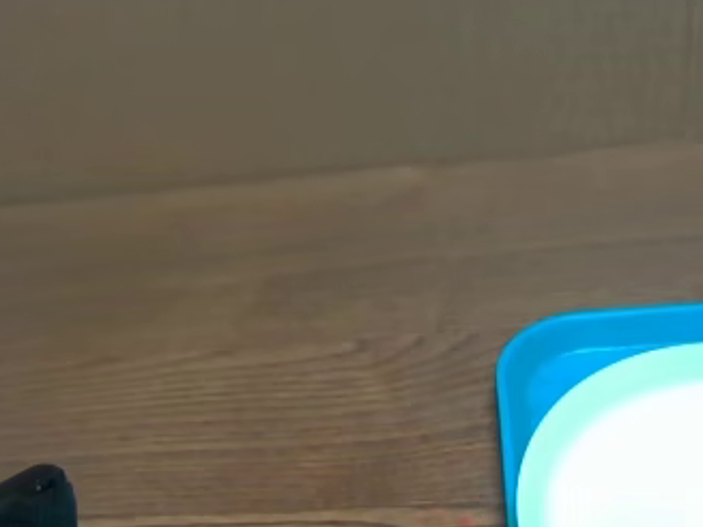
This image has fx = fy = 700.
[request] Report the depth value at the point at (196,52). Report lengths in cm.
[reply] Approximately 60.6 centimeters.
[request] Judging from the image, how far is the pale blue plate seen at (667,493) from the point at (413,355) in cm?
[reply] Approximately 15.4 centimeters.
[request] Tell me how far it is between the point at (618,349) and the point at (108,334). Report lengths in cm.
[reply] Approximately 31.5 centimeters.
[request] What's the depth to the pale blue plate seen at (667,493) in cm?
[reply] Approximately 27.2 centimeters.
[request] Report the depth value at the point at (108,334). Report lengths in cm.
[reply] Approximately 46.5 centimeters.
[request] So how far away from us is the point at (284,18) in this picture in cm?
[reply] Approximately 57.8 centimeters.
